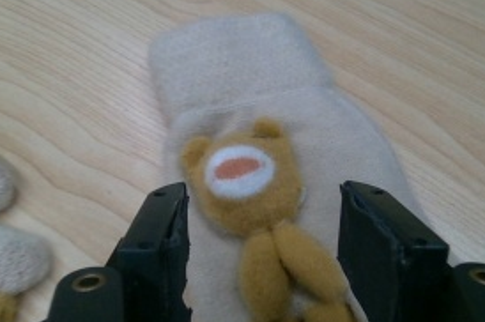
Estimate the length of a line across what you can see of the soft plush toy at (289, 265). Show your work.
Real size ≈ 3.3 cm
Edges: (239, 284), (326, 252)
Apparent size = √((326 − 239)² + (284 − 252)²) = 93 px
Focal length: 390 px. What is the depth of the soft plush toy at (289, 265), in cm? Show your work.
Depth = focal length × real size / apparent size = 390 × 3.3 / 93 = 13.8 cm
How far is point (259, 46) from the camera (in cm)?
17.5
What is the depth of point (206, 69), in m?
0.165
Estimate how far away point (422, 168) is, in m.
0.167
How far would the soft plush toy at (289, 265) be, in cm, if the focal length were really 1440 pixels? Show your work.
Depth = focal length × real size / apparent size = 1440 × 3.3 / 93 = 51.1 cm
